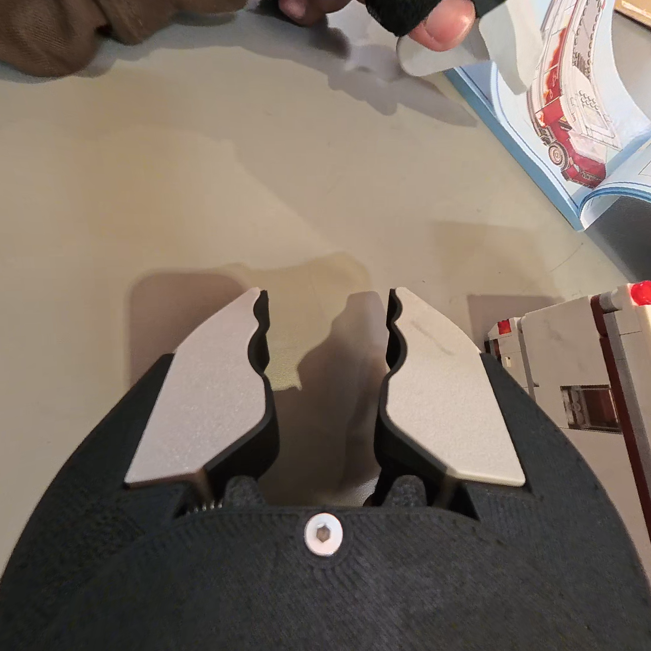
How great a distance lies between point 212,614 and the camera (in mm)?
44

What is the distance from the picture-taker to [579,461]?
6.4 centimetres

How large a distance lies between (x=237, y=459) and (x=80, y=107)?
184 mm

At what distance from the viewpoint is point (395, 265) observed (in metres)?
0.168

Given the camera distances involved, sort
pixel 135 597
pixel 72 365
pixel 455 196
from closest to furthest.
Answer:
pixel 135 597 < pixel 72 365 < pixel 455 196

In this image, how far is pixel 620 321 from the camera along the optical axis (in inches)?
4.15

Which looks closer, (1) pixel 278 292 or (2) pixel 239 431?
(2) pixel 239 431

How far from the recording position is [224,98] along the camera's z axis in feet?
0.551

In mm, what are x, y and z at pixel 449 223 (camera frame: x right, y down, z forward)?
(72, -59, 181)

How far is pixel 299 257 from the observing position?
158 mm

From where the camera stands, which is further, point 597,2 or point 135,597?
point 597,2

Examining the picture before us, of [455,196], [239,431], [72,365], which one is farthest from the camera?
[455,196]

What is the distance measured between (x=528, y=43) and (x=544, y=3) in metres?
0.087

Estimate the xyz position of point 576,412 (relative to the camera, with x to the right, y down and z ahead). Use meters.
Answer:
(0.095, 0.033, 0.121)

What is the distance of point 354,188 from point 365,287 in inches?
2.26

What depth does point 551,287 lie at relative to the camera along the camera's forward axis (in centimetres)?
18.6

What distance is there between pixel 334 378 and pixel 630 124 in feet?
0.944

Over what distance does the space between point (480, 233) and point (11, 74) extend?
0.249 metres

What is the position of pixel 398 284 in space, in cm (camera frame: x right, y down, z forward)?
(3.9, -2.2, 16.7)

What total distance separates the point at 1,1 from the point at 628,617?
0.868 ft

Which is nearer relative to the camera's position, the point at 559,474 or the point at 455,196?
the point at 559,474

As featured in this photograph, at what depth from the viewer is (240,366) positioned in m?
0.088

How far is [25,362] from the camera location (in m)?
0.126
